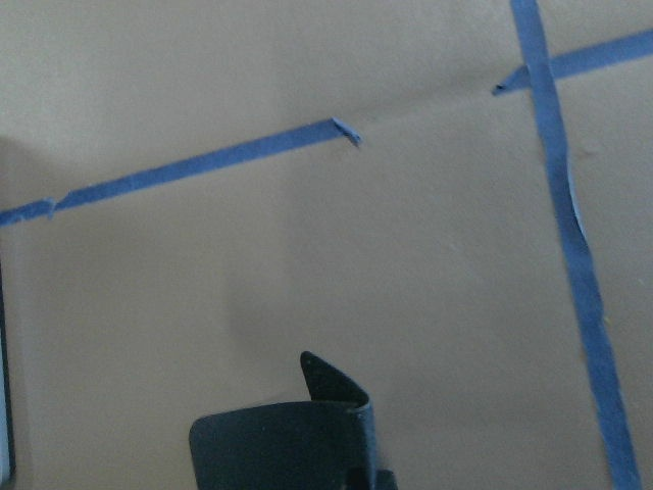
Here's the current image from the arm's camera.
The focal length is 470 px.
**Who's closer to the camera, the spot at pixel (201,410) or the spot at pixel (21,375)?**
The spot at pixel (201,410)

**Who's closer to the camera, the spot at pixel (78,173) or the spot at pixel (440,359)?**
The spot at pixel (440,359)

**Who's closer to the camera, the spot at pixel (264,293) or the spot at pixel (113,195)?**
The spot at pixel (264,293)

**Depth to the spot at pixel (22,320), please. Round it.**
0.28 m

